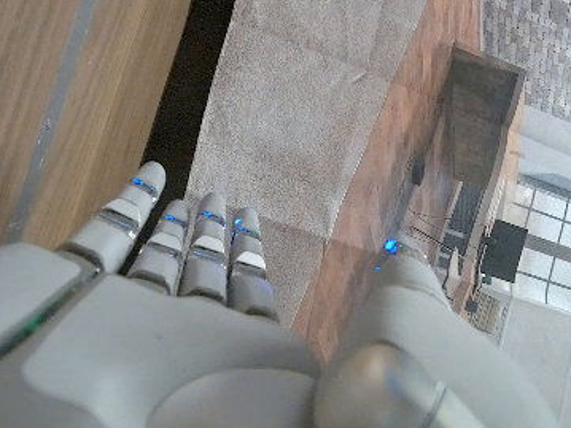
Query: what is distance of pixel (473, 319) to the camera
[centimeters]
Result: 51.0 centimeters
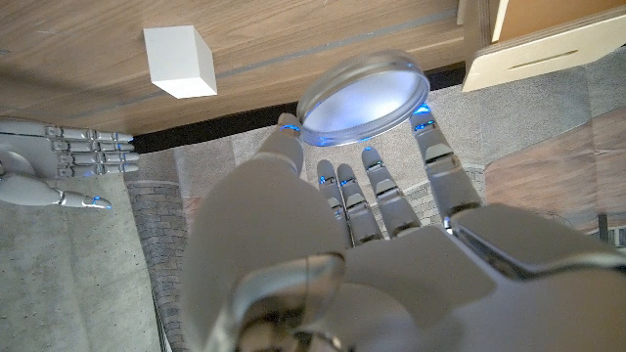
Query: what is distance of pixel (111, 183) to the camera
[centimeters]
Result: 83.4 centimeters
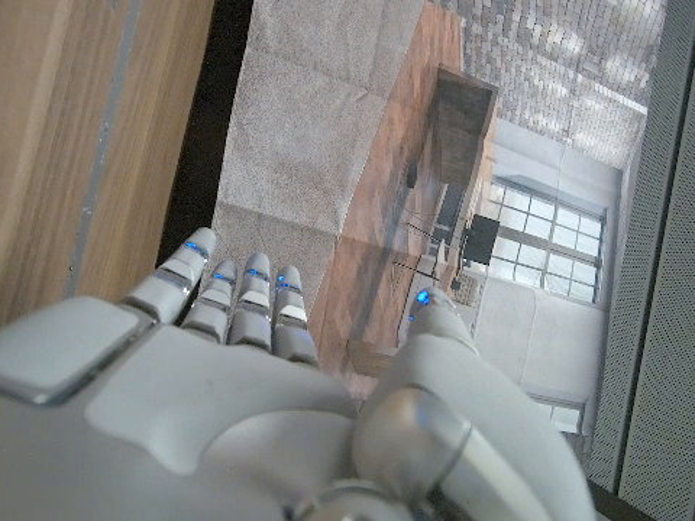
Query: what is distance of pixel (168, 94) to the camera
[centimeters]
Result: 36.1 centimeters
